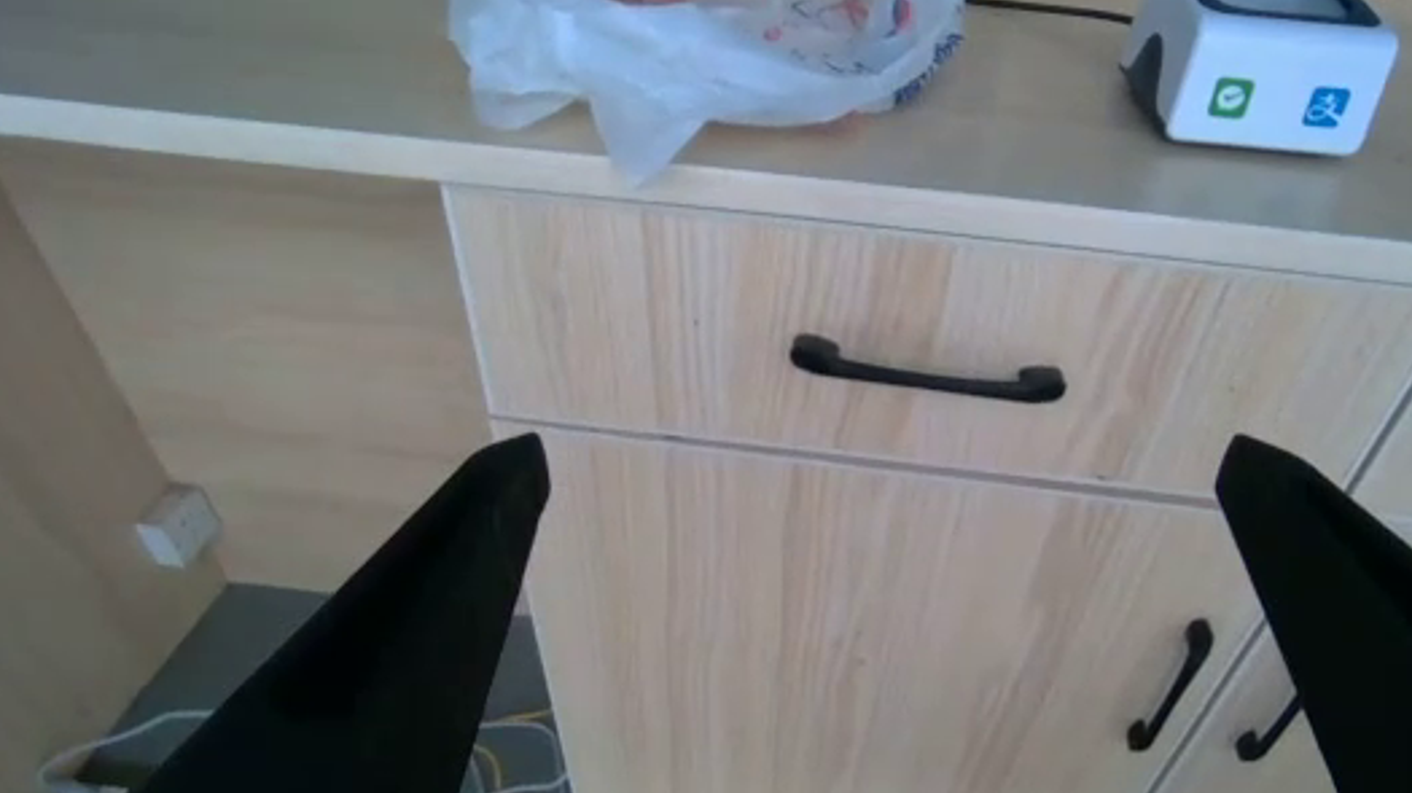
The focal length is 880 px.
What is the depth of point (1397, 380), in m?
0.40
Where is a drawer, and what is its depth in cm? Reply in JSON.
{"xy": [770, 294], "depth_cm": 39.2}
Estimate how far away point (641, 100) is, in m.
0.33
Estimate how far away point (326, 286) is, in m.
1.00
